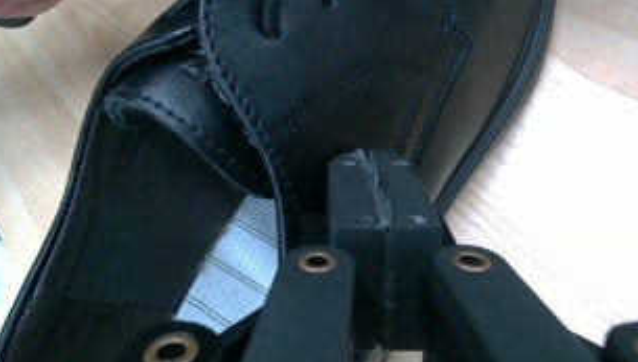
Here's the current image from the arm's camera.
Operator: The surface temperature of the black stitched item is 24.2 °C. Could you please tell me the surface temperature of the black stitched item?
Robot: 24.2 °C
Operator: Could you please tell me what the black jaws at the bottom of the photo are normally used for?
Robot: They are normally used for gripping and holding objects.
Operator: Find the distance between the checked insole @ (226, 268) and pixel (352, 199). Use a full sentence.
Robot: Measured point to point, the checked insole @ (226, 268) and pixel (352, 199) are 12.1 cm apart.
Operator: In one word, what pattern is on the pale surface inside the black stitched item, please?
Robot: Grid
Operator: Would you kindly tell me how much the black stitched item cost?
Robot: I can't tell from the photo.
